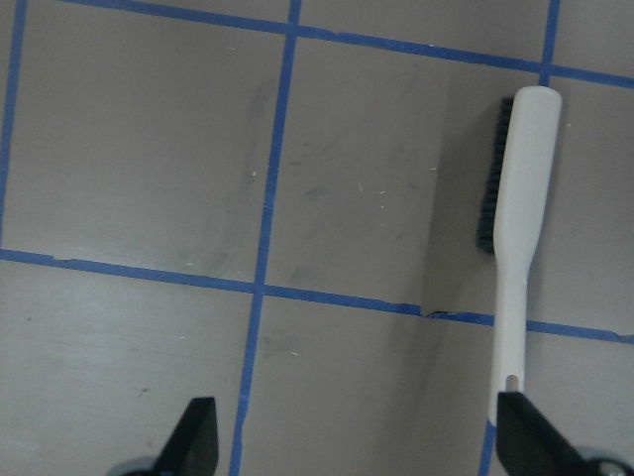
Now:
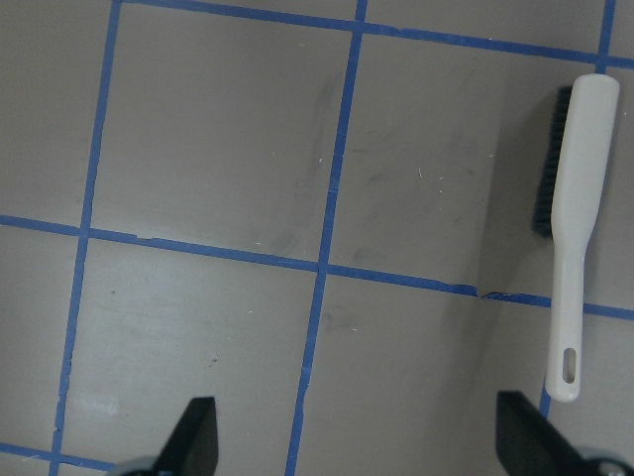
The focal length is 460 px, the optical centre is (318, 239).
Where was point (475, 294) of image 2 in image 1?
[419, 313]
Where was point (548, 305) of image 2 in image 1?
[492, 326]
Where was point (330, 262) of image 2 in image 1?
[267, 282]
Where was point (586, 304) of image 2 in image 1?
[532, 323]
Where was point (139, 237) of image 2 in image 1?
[55, 258]
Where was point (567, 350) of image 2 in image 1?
[508, 377]
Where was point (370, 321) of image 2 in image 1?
[311, 344]
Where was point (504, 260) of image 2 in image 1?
[448, 277]
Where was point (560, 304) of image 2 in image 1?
[502, 328]
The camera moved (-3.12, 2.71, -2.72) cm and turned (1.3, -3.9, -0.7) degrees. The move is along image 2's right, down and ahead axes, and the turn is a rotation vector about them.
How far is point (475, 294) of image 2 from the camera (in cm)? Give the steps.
In image 1: (419, 313)
Lens distortion: small
Without the rotation = (419, 313) rotated by (-1.3, 3.9, 0.7) degrees = (452, 327)
Shift in y = 327 - 294 = 33 px
Pixels from centre = 327 - 239 = 88 px
Depth = (focal length * move down - pixels from centre * move ahead) / shift = (460 * 2.71 - 88 * (-2.72)) / 33 = (1246.6 - (-239.36)) / 33 = 1485.96 / 33 = 45.0 cm
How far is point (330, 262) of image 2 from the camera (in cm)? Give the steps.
In image 1: (267, 282)
Lens distortion: small
Without the rotation = (267, 282) rotated by (-1.3, 3.9, 0.7) degrees = (298, 292)
Shift in x = 298 - 330 = -32 px
Pixels from centre = 298 - 318 = -20 px
Depth = (focal length * move right - pixels from centre * move ahead) / shift = (460 * (-3.12) - (-20) * (-2.72)) / (-32) = (-1435.2 - 54.4) / (-32) = -1489.6 / (-32) = 46.5 cm
